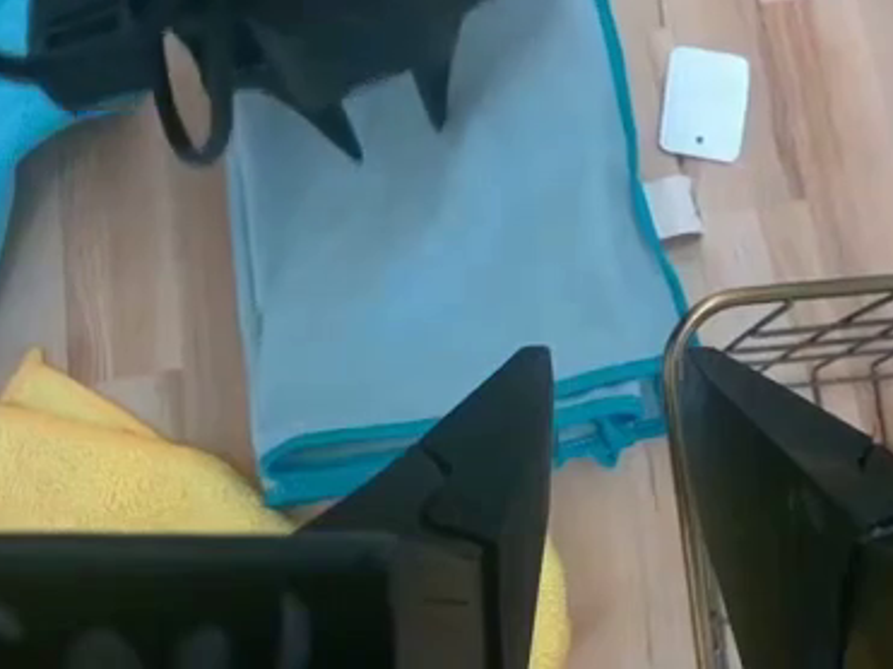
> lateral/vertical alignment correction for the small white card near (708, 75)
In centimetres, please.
6.1 cm to the right, 0.4 cm up
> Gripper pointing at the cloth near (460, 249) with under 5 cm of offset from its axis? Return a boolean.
false
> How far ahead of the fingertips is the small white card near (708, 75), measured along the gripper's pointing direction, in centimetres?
24.8 cm
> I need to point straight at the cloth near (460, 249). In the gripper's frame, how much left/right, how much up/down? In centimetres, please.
4.5 cm to the left, 6.0 cm down
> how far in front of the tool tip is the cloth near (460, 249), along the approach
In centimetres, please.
20.2 cm
